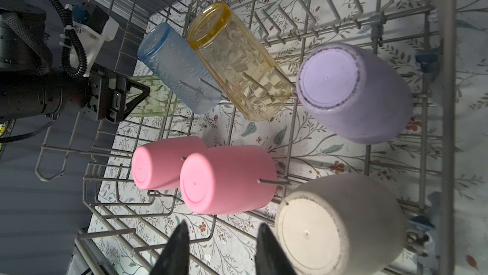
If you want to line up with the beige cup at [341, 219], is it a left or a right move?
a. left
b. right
b
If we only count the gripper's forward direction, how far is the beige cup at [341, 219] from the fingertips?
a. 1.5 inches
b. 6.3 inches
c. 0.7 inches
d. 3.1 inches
a
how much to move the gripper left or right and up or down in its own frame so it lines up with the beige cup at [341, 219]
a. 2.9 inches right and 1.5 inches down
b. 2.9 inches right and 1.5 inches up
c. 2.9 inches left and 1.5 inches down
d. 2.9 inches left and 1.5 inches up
a
